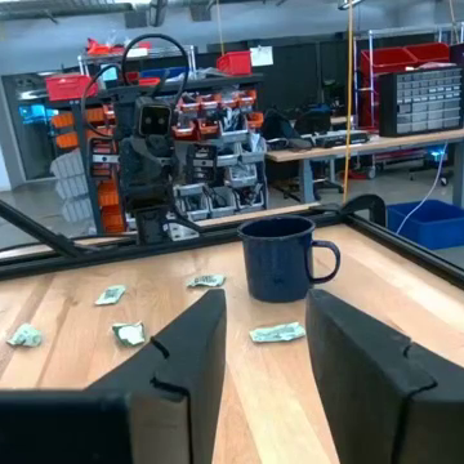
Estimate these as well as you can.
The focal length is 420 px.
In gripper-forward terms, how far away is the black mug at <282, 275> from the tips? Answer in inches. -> 14.4 inches
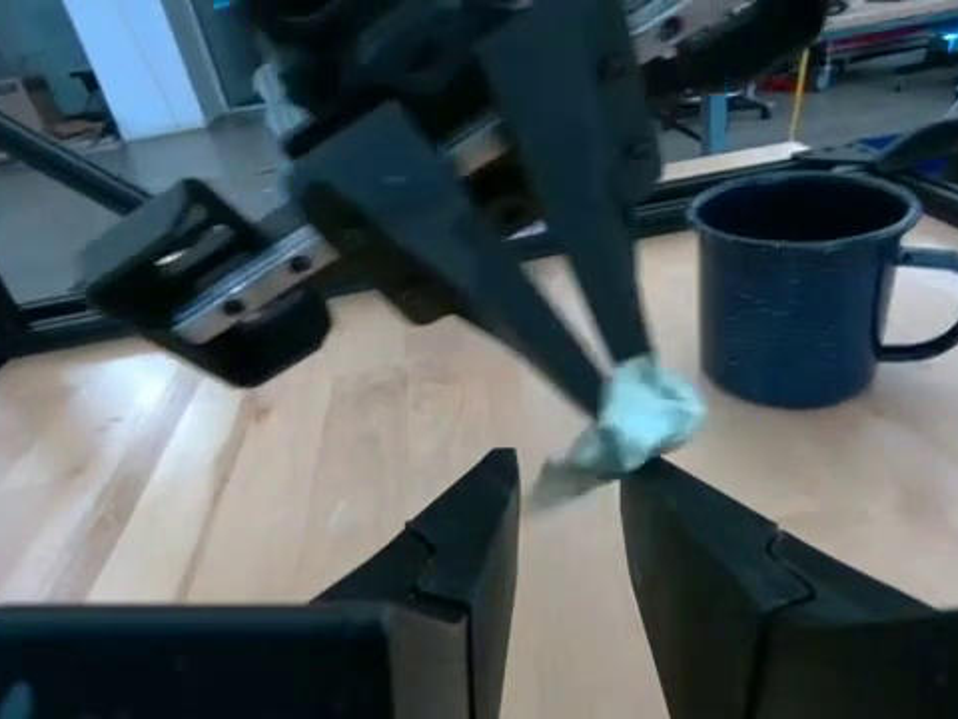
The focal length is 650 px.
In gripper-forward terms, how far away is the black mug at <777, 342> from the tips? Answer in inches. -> 7.3 inches
